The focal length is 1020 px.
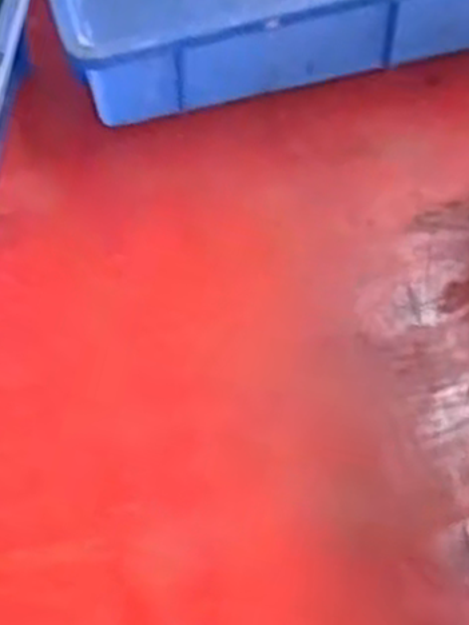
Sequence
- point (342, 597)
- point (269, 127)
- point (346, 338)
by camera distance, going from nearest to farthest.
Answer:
point (342, 597) → point (346, 338) → point (269, 127)

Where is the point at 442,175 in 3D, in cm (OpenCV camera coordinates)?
(13.5, -8.8, 68.5)

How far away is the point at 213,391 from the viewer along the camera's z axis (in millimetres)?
586

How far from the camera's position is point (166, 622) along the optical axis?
1.637ft

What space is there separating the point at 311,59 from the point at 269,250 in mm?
150

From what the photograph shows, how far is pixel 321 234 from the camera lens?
25.94 inches

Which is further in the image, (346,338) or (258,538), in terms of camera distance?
(346,338)

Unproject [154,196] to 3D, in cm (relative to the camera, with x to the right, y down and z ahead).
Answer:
(-5.4, -7.5, 68.2)

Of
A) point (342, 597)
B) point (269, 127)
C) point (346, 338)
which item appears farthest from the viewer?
point (269, 127)

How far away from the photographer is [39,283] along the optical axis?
0.637 meters

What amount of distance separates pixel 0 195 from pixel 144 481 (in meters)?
0.239

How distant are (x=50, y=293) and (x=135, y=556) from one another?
0.617 ft

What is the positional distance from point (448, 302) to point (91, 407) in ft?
0.722

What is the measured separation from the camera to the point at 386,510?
1.773ft

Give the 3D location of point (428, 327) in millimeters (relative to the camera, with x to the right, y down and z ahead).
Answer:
(113, 10, 602)

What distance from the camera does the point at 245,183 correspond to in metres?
0.691

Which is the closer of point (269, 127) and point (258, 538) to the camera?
point (258, 538)

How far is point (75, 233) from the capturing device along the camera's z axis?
0.663 metres

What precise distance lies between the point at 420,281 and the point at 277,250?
91 millimetres

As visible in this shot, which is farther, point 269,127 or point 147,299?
point 269,127

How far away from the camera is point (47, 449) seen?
565 millimetres

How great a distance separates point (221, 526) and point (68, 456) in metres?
0.097

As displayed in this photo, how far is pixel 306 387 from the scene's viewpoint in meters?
0.586
